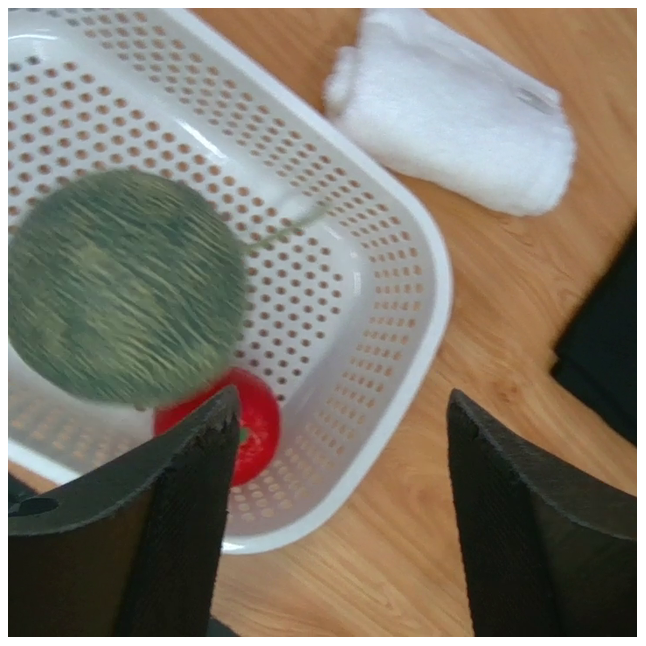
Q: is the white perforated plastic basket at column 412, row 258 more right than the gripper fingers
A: Yes.
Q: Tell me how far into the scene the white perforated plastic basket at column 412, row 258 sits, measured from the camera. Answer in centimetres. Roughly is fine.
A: Seen from the camera, the white perforated plastic basket at column 412, row 258 lies at a depth of 37 cm.
